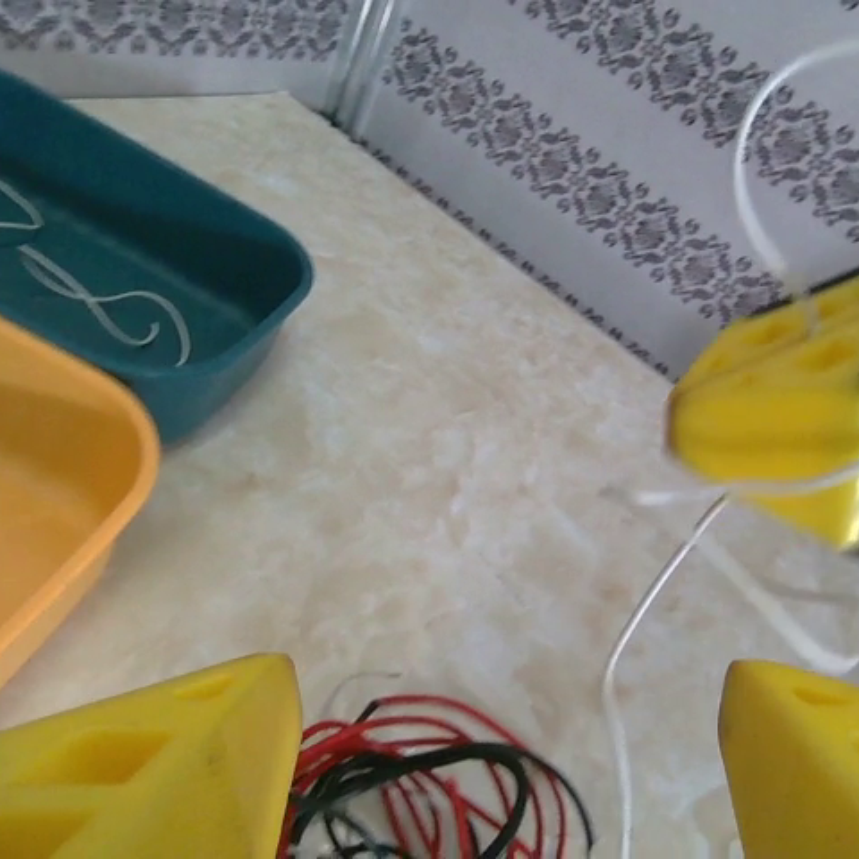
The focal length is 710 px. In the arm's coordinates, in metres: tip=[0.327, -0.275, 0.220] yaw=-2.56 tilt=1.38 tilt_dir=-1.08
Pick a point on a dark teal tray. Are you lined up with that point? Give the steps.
Dark teal tray: at (133, 222)
Where the gripper would land if lowered vertically: below the picture
Offset right in the picture ≈ -0.170 m
Offset up in the picture ≈ 0.350 m
Picture right, in the arm's axes = (cos(yaw), sin(yaw)) = (cos(-2.56), sin(-2.56)) = (-0.836, -0.549)
Picture up, in the arm's axes = (-sin(yaw), cos(yaw)) = (0.549, -0.836)
Move = offset right * picture right + offset up * picture up = -0.170 * (-0.836, -0.549) + 0.350 * (0.549, -0.836) = (0.334, -0.199) m
Goal = tip + move = (0.327, -0.275) + (0.334, -0.199) = (0.661, -0.474) m
Distance to move = sqrt(0.334^2 + (-0.199)^2) = 0.389 m
Lined up (within 0.02 m)? 0.389 >= 0.02, so no
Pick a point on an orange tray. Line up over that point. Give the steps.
Orange tray: at (49, 442)
Where the gripper would land if lowered vertically: below the picture
Offset right in the picture ≈ -0.130 m
Offset up in the picture ≈ 0.172 m
Picture right, in the arm's axes = (cos(yaw), sin(yaw)) = (cos(-2.56), sin(-2.56)) = (-0.836, -0.549)
Picture up, in the arm's axes = (-sin(yaw), cos(yaw)) = (0.549, -0.836)
Move = offset right * picture right + offset up * picture up = -0.130 * (-0.836, -0.549) + 0.172 * (0.549, -0.836) = (0.203, -0.072) m
Goal = tip + move = (0.327, -0.275) + (0.203, -0.072) = (0.530, -0.347) m
Distance to move = sqrt(0.203^2 + (-0.072)^2) = 0.215 m
Already lined up (within 0.02 m)? 0.215 >= 0.02, so no
